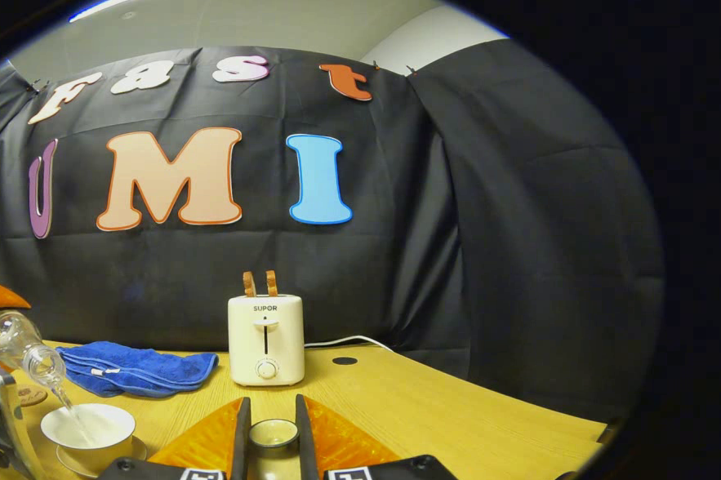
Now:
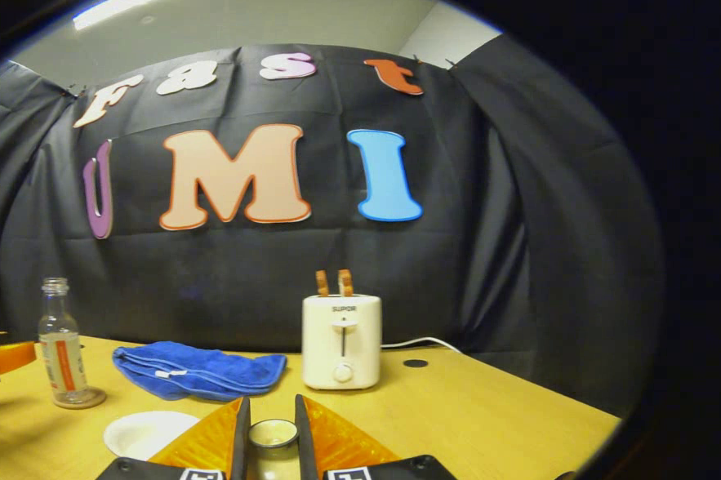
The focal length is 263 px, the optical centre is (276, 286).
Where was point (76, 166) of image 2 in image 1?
[23, 164]
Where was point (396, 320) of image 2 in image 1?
[320, 319]
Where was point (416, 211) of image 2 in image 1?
[345, 214]
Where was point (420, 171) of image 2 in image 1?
[356, 175]
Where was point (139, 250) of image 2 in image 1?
[76, 250]
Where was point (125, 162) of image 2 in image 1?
[68, 162]
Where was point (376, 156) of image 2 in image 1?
[311, 160]
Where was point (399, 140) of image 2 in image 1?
[337, 145]
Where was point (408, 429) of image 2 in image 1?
hidden
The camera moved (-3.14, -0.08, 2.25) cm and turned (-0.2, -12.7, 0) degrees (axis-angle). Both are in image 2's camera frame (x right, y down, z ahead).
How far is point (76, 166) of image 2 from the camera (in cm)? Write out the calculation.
Same point in image 1: (23, 164)
Lens distortion: too large to triangulate
Depth by eye ≈ 60.7 cm
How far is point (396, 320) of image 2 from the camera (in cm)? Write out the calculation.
Same point in image 1: (320, 319)
Lens distortion: too large to triangulate
Depth by eye ≈ 64.4 cm
